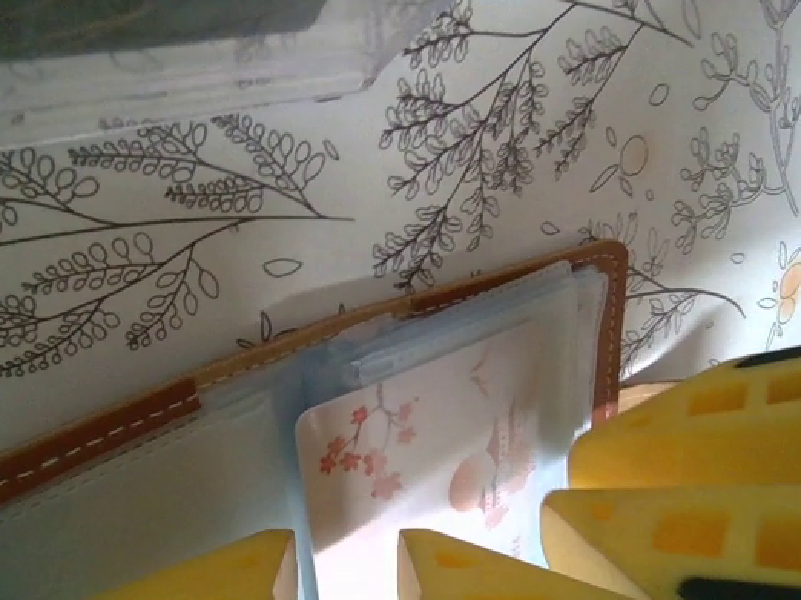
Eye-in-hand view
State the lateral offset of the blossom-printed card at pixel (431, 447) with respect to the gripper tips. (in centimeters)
1.5 cm right
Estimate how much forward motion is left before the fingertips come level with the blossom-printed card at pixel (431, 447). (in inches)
about 0.7 in
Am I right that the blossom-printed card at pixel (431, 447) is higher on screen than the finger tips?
yes
